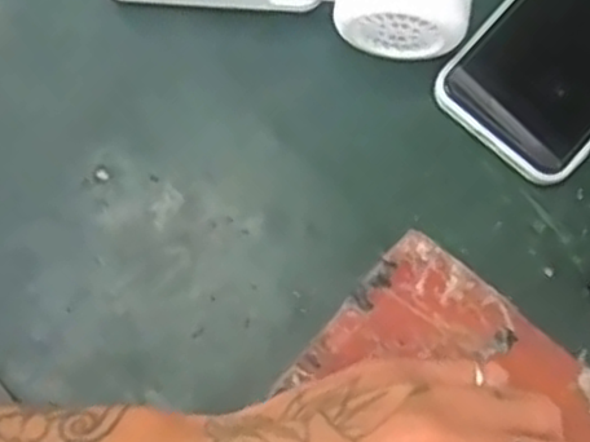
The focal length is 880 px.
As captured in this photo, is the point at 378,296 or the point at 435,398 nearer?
the point at 435,398

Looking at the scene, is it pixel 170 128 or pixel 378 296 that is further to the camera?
pixel 170 128

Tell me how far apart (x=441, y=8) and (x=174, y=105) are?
126 millimetres

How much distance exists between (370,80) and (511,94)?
2.54 inches

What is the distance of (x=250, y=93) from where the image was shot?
412mm

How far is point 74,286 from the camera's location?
1.258ft

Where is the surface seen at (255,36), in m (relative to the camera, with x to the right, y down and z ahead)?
(-0.019, -0.086, 0.417)

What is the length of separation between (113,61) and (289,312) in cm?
14.2

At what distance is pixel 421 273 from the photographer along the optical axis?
1.169 feet

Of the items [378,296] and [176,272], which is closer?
[378,296]

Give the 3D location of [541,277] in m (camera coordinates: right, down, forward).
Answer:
(0.110, 0.025, 0.400)

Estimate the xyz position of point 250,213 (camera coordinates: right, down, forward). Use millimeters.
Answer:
(-21, -3, 404)

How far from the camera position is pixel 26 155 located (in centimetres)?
39.9

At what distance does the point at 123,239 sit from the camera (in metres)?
0.39

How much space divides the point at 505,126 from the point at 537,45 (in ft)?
0.14

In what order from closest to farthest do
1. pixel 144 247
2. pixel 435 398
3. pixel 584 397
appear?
pixel 435 398, pixel 584 397, pixel 144 247

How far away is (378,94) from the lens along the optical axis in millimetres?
415

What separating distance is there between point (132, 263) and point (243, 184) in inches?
2.46

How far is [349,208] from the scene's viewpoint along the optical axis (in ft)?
1.34

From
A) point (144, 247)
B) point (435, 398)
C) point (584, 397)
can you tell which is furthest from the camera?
point (144, 247)

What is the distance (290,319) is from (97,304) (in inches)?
3.36

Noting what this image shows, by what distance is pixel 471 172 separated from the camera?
0.41 meters

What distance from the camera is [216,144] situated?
40.6cm
